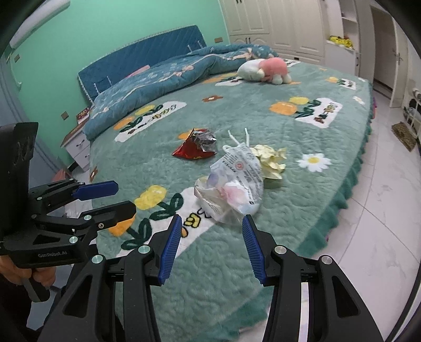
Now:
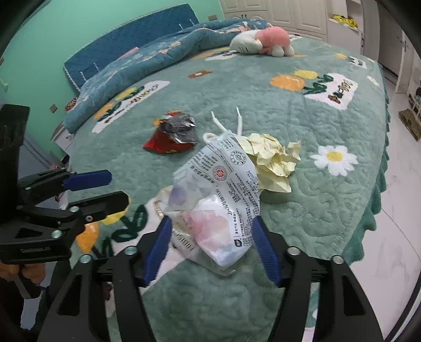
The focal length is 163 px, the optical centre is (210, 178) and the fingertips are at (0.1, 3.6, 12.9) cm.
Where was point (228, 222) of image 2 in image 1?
[245, 193]
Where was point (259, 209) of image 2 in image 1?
[263, 184]
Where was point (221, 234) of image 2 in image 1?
[241, 198]
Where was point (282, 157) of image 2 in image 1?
[276, 158]
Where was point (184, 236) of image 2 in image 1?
[215, 206]
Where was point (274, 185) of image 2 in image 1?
[271, 174]
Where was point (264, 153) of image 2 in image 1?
[264, 155]
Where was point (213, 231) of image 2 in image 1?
[236, 196]
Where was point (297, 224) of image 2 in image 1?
[286, 198]
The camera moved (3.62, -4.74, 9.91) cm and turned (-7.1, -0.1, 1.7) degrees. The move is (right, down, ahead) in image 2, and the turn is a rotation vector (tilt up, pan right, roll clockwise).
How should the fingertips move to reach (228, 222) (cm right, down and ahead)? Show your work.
In image 1: (245, 193)
Lens distortion: small
Without the rotation = (245, 193) rotated by (7.1, 0.1, -1.7) degrees = (245, 172)
Parallax in y = 172 − 222 = -50 px
Pixels from centre = 172 − 178 = -6 px
Depth = (focal length × move down − pixels from centre × move ahead) ÷ parallax = (163 × (-4.74) − (-6) × 9.91) ÷ (-50) = (-772.62 − (-59.46)) ÷ (-50) = -713.16 ÷ (-50) = 14.3 cm
Right of the camera ≈ 1.7 cm
Down from the camera ≈ 4.0 cm
Offset = (right, down, depth) − fingertips = (1.7, 4.0, 14.3) − (0.1, 3.6, 12.9) = (1.6, 0.4, 1.4) cm
If I closed now, would that point be between the fingertips? maybe
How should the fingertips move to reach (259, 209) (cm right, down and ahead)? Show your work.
In image 1: (263, 184)
Lens distortion: small
Without the rotation = (263, 184) rotated by (7.1, 0.1, -1.7) degrees = (263, 162)
Parallax in y = 162 − 209 = -47 px
Pixels from centre = 162 − 178 = -16 px
Depth = (focal length × move down − pixels from centre × move ahead) ÷ parallax = (163 × (-4.74) − (-16) × 9.91) ÷ (-47) = (-772.62 − (-158.56)) ÷ (-47) = -614.06 ÷ (-47) = 13.1 cm
Right of the camera ≈ 4.1 cm
Down from the camera ≈ 2.6 cm
Offset = (right, down, depth) − fingertips = (4.1, 2.6, 13.1) − (0.1, 3.6, 12.9) = (4.0, -1.0, 0.2) cm
If I closed now, would that point be between the fingertips? maybe
